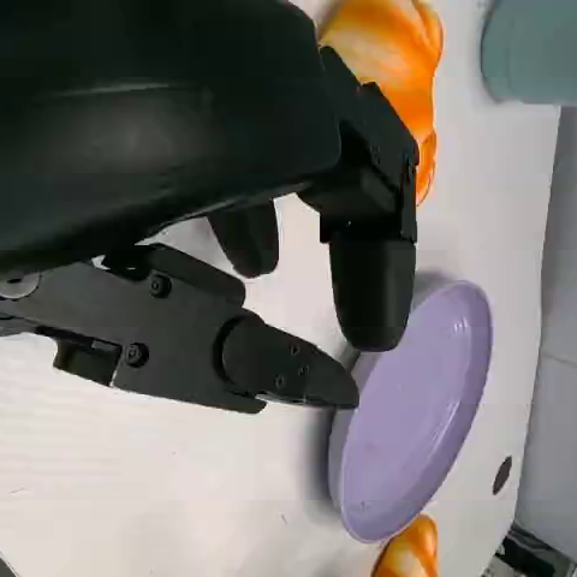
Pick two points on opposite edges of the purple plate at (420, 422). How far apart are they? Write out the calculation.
Actual size: about 19.3 cm
Opposite edges: (362, 541), (455, 280)
Apparent size = sqrt((455 - 362)^2 + (541 - 280)^2) = 277 px
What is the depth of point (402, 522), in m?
0.371
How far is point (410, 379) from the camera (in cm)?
35.3
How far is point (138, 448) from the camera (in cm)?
19.5
